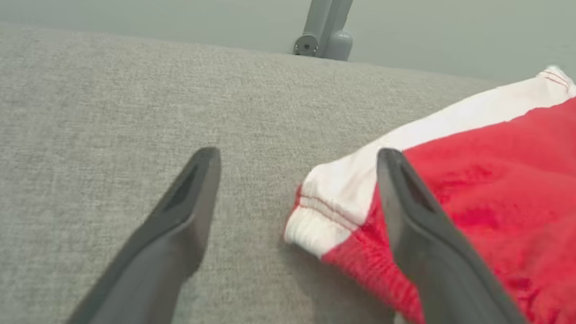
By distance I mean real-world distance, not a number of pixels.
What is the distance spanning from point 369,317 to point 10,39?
0.22 meters

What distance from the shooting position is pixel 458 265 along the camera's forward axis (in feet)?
0.24

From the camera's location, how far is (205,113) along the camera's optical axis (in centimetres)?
18.9

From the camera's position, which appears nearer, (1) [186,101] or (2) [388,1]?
(1) [186,101]

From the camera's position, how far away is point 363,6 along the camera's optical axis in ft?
1.90

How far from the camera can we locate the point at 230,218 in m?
0.15

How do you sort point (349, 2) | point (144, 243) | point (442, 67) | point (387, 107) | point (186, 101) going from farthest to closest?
point (442, 67)
point (349, 2)
point (387, 107)
point (186, 101)
point (144, 243)

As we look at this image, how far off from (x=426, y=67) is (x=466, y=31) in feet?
0.28

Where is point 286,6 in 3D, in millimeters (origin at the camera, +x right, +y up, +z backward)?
(-1, 221, -546)

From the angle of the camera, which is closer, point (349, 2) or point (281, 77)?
point (281, 77)

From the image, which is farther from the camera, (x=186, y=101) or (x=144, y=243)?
(x=186, y=101)

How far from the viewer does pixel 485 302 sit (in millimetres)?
66

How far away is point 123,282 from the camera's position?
0.223ft

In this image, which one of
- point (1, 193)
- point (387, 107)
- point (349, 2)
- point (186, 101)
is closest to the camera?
point (1, 193)

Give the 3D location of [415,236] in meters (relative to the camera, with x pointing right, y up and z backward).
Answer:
(0.026, -0.015, -0.082)

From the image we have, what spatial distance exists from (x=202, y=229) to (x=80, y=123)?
0.349 feet

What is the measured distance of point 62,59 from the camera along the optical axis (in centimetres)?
19.8

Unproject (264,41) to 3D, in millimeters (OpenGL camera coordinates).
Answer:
(-35, 180, -578)

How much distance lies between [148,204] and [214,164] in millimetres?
53

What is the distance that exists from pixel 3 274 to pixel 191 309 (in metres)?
0.06

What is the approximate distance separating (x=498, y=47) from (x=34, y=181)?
742 millimetres

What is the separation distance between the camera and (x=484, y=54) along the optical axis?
68.7 centimetres

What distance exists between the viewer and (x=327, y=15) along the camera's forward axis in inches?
22.65
